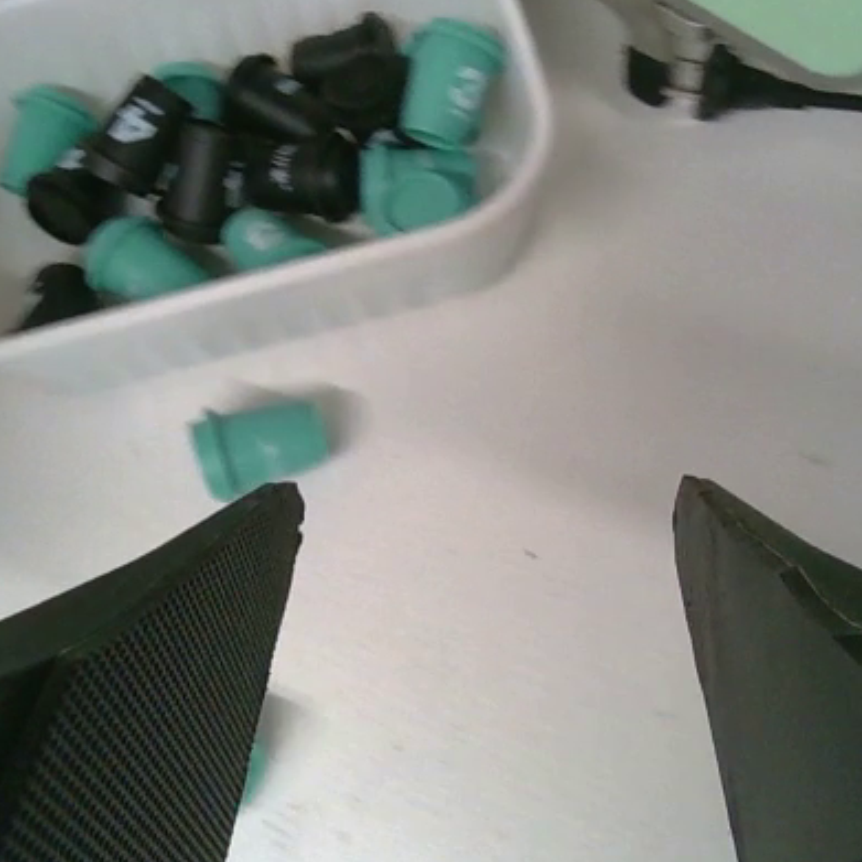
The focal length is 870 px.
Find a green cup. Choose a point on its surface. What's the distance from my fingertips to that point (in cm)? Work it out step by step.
Where the fingertips would meet: pixel (454, 507), depth ≈ 14.9 cm
Green cup: pixel (459, 56), depth ≈ 32.1 cm
Forward = object depth - fingertip depth = 32.1 - 14.9 = 17.2 cm
Right of the fingertips ≈ -0.5 cm
Down from the fingertips ≈ -14.7 cm
Straight-line distance = √(forward² + right² + down²) = √(17.2² + (-0.5)² + (-14.7)²) = 22.6 cm
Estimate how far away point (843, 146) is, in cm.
35.6
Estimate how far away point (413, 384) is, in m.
0.334
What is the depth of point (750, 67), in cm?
35.2
